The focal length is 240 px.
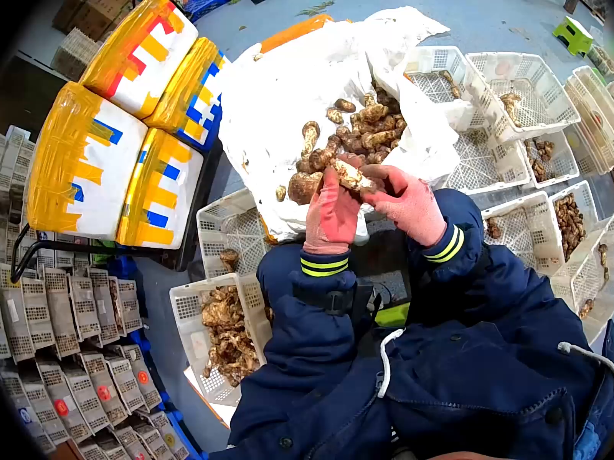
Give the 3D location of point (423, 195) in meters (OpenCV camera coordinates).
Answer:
(0.146, -0.043, 0.269)

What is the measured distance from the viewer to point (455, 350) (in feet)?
0.628

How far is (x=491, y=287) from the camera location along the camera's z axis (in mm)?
240

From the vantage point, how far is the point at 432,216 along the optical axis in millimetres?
270

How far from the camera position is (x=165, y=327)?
1147 mm

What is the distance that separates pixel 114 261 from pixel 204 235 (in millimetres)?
856

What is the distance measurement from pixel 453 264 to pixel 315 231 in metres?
0.193

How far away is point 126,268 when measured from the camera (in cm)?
117.0

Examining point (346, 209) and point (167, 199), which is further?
point (167, 199)

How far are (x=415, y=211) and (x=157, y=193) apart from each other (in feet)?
2.812

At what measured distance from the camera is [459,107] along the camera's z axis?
2.136 ft

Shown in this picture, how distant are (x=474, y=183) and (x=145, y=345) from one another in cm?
196.3

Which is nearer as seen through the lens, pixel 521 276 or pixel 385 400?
pixel 385 400

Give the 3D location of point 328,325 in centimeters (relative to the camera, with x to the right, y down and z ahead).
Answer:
(2.9, 13.4, 31.3)

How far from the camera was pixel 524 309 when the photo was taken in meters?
0.209

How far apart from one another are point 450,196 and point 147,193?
2.976 ft

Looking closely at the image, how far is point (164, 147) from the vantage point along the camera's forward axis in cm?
72.9

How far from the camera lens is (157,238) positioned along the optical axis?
772 mm

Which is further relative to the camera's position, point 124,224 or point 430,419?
point 124,224

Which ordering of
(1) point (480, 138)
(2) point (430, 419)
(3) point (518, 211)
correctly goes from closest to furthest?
(2) point (430, 419), (3) point (518, 211), (1) point (480, 138)

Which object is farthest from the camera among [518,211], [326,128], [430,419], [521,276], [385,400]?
[518,211]

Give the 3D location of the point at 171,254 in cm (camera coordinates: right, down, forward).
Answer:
(-59.1, 10.7, 89.8)

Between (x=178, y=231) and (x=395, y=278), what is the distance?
89.0 centimetres
